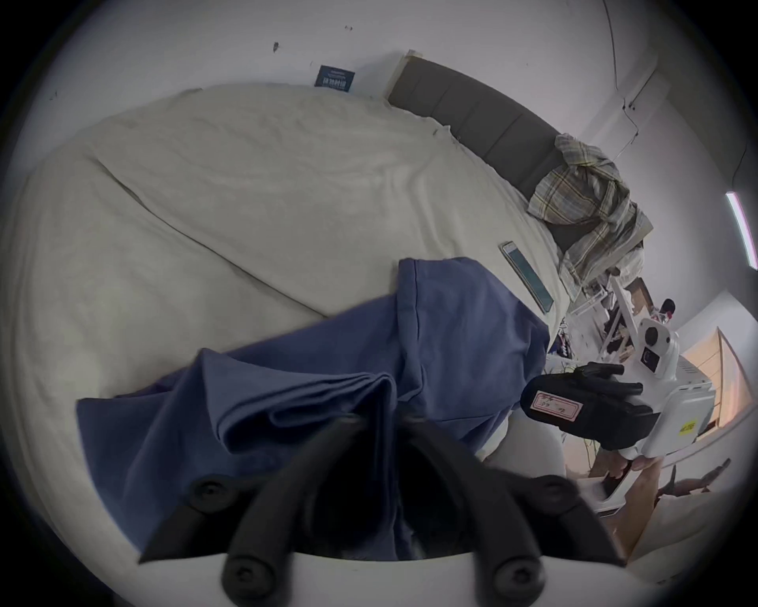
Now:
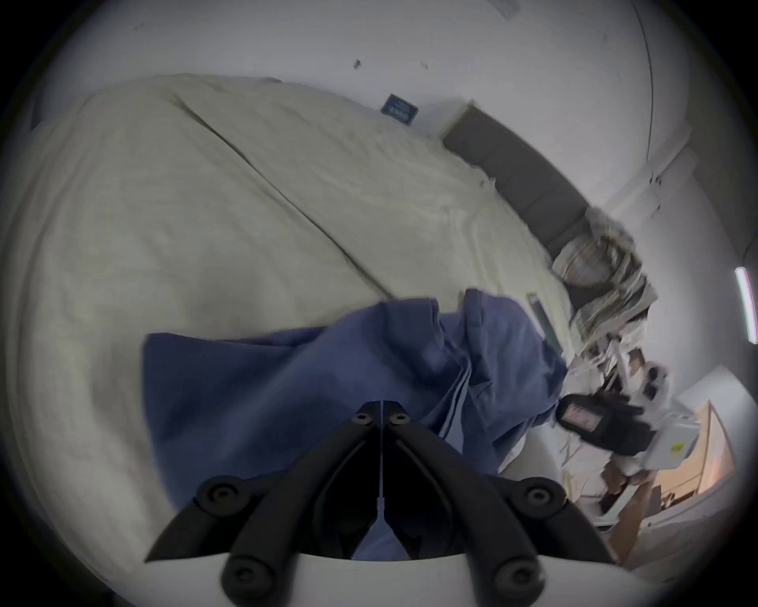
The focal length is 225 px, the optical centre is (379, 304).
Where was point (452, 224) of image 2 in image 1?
[388, 185]
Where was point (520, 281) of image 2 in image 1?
[488, 232]
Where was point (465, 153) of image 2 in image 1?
[414, 106]
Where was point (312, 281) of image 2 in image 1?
[198, 309]
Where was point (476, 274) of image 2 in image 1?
[423, 236]
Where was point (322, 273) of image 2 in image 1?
[209, 296]
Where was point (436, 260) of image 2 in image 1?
[360, 234]
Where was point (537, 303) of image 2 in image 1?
[514, 252]
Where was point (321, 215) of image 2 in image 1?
[210, 229]
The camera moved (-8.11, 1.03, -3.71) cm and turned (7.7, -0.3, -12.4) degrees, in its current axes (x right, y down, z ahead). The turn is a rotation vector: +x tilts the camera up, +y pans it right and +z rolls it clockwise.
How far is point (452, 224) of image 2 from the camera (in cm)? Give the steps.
Same point in image 1: (388, 185)
Lens distortion: too large to triangulate
Depth by eye ≈ 37.4 cm
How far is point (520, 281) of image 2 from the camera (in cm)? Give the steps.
Same point in image 1: (488, 232)
Lens distortion: too large to triangulate
Depth by eye ≈ 44.0 cm
